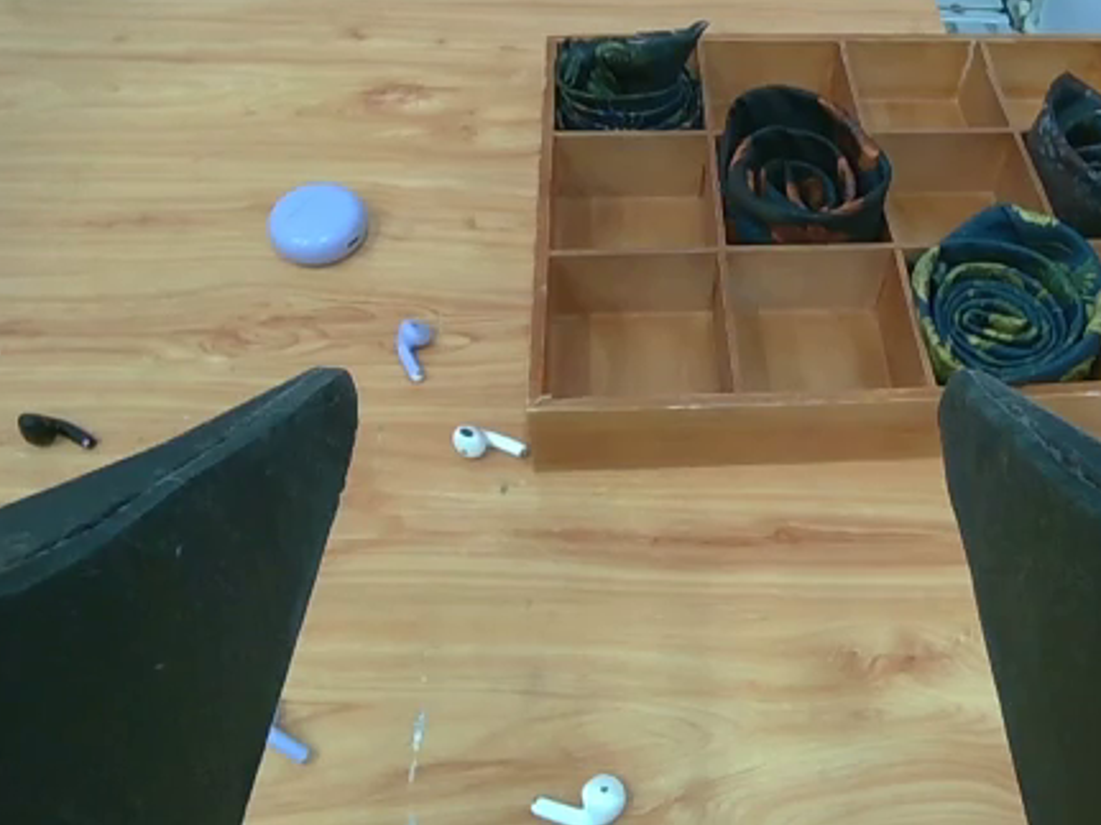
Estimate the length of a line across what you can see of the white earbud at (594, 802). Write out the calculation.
Physical size ≈ 2.8 cm
Edges: (549, 821), (625, 791)
Size in the image = √((625 - 549)² + (821 - 791)²) = 82 px
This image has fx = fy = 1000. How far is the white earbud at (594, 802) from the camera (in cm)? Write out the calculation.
Distance = focal length × physical size / size in the image = 1000 × 2.8 / 82 = 34.1 cm
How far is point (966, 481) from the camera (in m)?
0.139
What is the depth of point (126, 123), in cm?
58.5
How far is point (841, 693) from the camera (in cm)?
38.7
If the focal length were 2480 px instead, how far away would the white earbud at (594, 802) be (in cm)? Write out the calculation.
Distance = focal length × physical size / size in the image = 2480 × 2.8 / 82 = 84.7 cm
